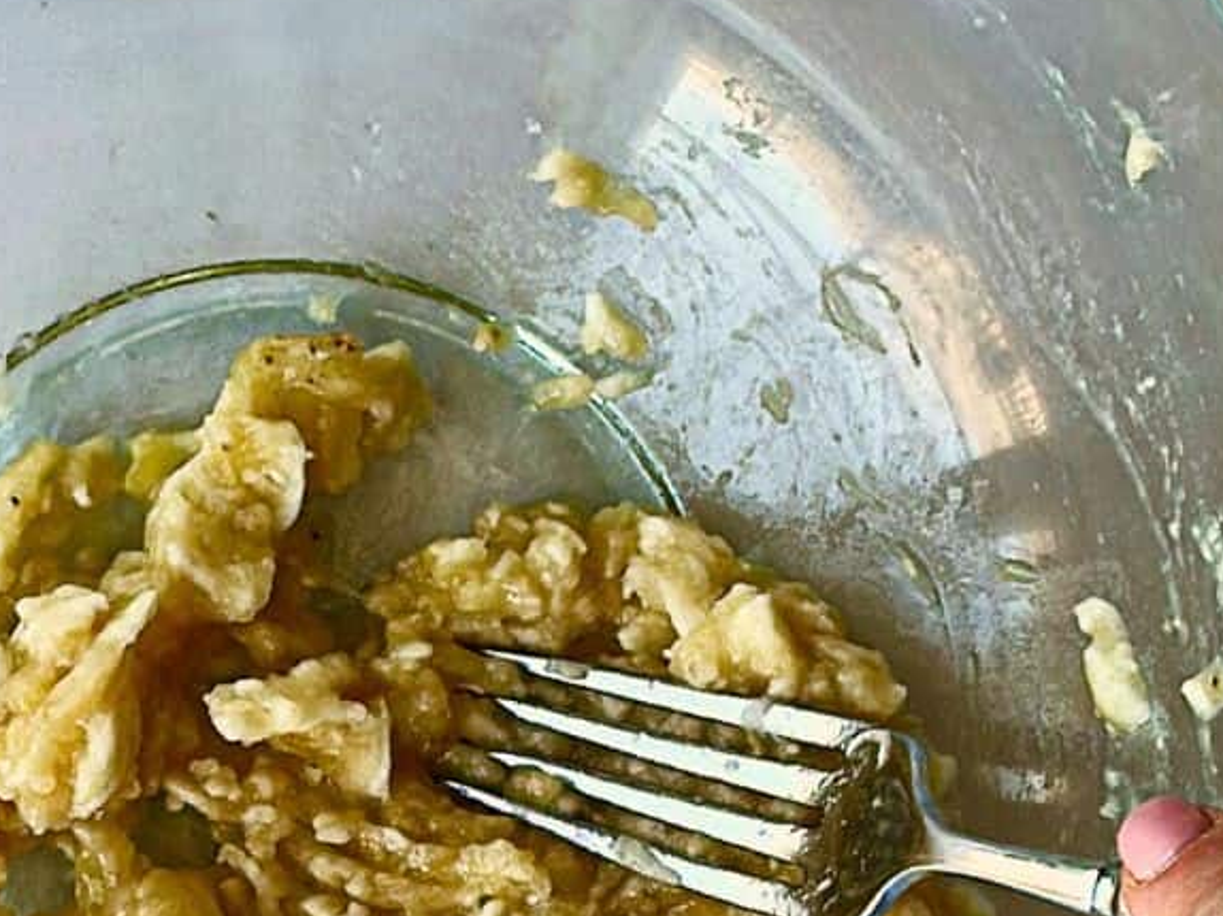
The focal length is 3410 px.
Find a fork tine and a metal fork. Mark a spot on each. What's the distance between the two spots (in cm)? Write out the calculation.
Fork tine: pixel (689, 699), depth ~ 35.6 cm
Metal fork: pixel (746, 795), depth ~ 35.5 cm
Difference across the image ~ 1.2 cm
Depth difference = 35.6 - 35.5 = 0.1 cm
Distance = sqrt(difference across the image**2 + depth difference**2) = sqrt(1.2**2 + 0.1**2) = 1.2 cm
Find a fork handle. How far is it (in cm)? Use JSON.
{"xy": [1087, 880], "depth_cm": 32.9}
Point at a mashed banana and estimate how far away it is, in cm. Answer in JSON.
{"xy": [301, 838], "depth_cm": 36.6}
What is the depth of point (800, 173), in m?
0.38
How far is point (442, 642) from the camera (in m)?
0.37
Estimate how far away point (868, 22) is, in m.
0.37
